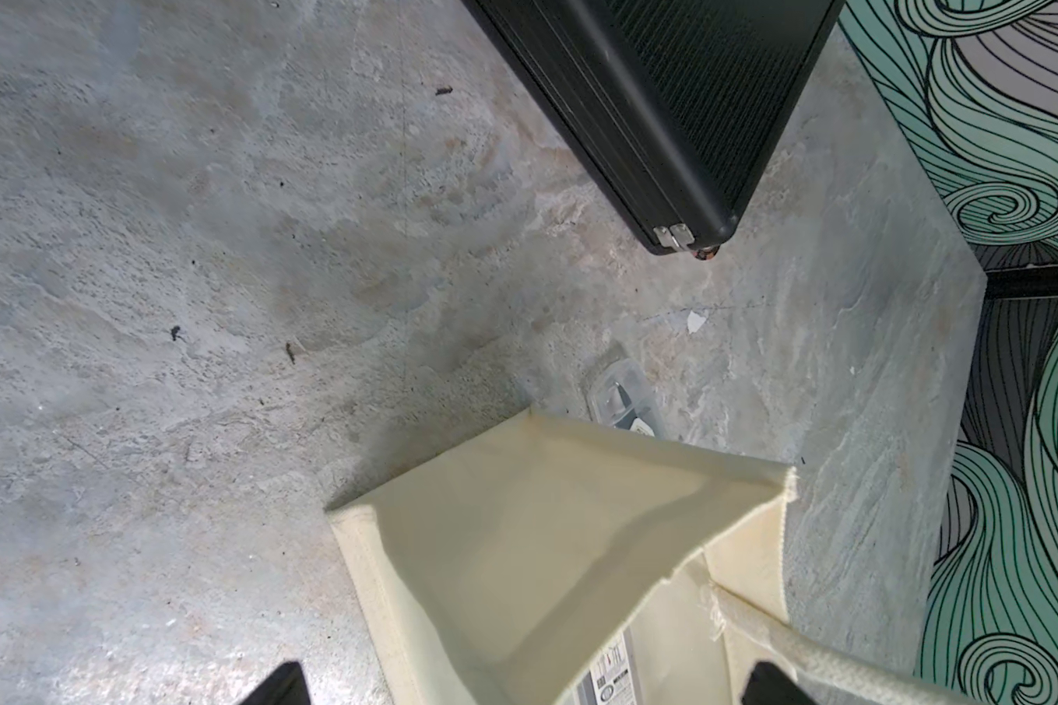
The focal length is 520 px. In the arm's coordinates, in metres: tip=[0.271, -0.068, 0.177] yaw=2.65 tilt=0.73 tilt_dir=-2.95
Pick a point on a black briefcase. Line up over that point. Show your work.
Black briefcase: at (657, 18)
Going straight down, the gripper lands at: (309, 491)
Offset right in the picture ≈ 0.153 m
Offset up in the picture ≈ 0.215 m
Picture right, in the arm's axes = (cos(yaw), sin(yaw)) = (cos(2.65), sin(2.65)) = (-0.882, 0.472)
Picture up, in the arm's axes = (-sin(yaw), cos(yaw)) = (-0.472, -0.882)
Move = offset right * picture right + offset up * picture up = 0.153 * (-0.882, 0.472) + 0.215 * (-0.472, -0.882) = (-0.236, -0.117) m
Goal = tip + move = (0.271, -0.068) + (-0.236, -0.117) = (0.035, -0.185) m
Length of the move = sqrt((-0.236)^2 + (-0.117)^2) = 0.263 m
Lined up before moving (within 0.02 m)? 0.263 >= 0.02, so no
